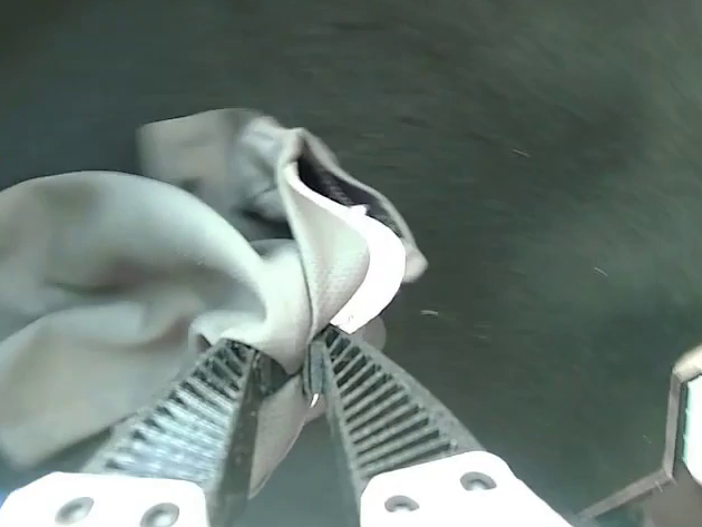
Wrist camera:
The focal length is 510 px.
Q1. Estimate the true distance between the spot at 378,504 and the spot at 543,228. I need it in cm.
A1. 23.2 centimetres

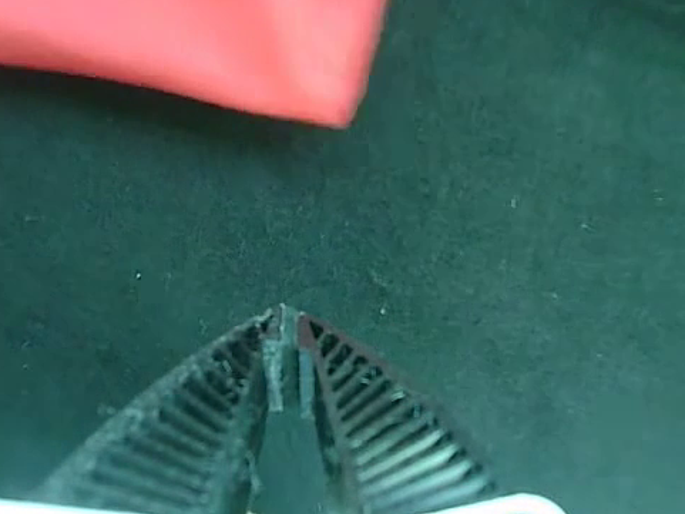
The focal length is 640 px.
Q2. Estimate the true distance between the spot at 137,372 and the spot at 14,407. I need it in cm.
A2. 4.2 centimetres

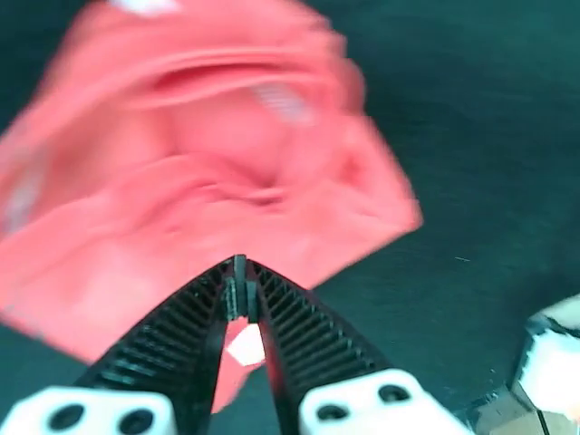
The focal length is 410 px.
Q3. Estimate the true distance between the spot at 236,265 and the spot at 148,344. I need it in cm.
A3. 4.3 centimetres

